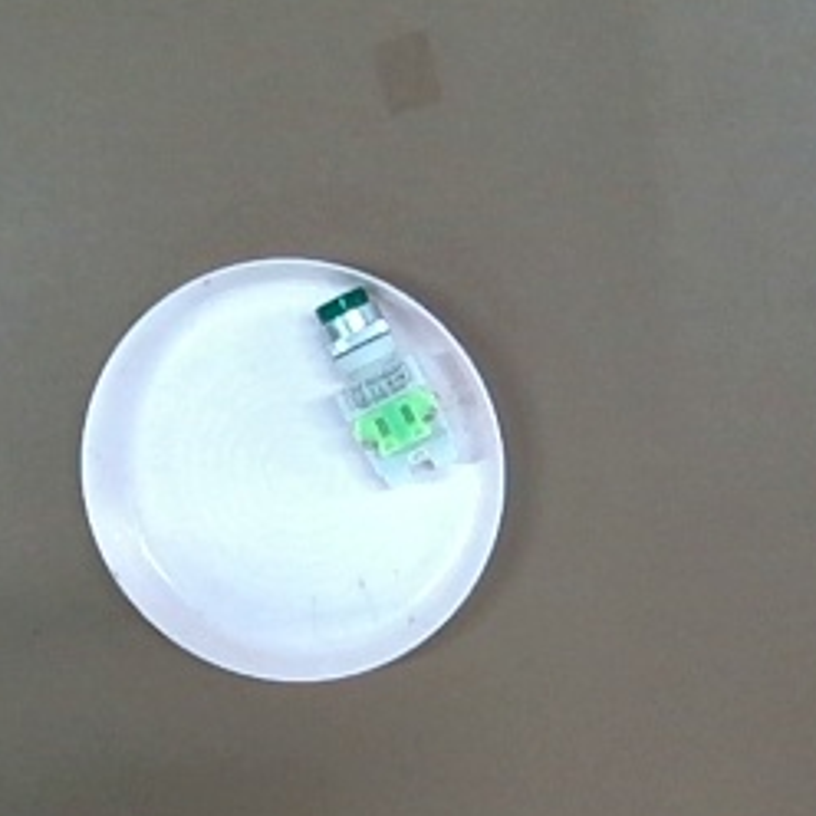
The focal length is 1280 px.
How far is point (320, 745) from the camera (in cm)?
59.4
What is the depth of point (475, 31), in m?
0.528
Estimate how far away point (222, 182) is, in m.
0.545
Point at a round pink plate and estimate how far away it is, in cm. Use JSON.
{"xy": [228, 524], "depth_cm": 57.2}
